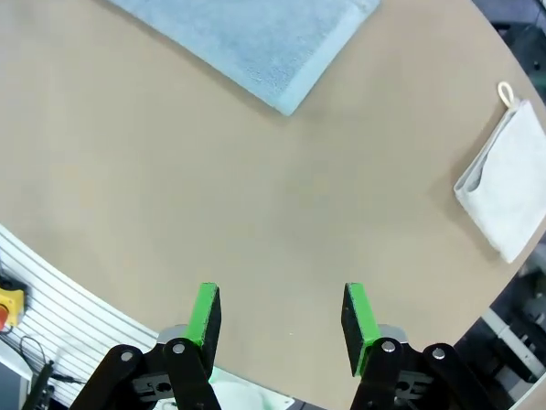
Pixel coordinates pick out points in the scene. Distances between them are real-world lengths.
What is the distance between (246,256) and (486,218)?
307mm

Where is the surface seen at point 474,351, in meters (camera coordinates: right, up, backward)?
(1.277, -0.915, -1.676)

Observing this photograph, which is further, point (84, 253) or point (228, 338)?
point (228, 338)

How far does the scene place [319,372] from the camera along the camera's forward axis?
449 millimetres

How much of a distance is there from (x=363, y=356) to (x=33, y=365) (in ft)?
2.735

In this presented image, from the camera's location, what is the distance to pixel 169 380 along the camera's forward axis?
8.9cm

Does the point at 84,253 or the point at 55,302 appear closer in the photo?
the point at 84,253

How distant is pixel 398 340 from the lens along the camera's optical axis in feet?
0.325

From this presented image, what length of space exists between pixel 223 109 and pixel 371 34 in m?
0.180

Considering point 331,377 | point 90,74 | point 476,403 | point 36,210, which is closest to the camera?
point 476,403

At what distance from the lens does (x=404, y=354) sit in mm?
94

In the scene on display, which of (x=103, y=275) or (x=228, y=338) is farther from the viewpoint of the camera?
(x=228, y=338)

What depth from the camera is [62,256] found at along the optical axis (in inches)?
14.15

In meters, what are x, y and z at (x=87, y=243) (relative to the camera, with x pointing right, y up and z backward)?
(-0.225, -0.046, -0.357)

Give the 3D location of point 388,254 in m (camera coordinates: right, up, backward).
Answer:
(0.145, -0.062, -0.397)

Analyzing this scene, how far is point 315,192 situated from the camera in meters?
0.364

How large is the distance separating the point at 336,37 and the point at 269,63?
0.250ft

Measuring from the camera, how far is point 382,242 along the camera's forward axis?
392 millimetres

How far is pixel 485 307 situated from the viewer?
0.452 m

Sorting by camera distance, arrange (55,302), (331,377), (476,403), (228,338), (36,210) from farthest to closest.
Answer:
(55,302) → (331,377) → (228,338) → (36,210) → (476,403)

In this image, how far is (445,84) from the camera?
33.9 cm

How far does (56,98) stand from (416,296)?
0.522 m

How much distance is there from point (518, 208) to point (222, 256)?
403 mm
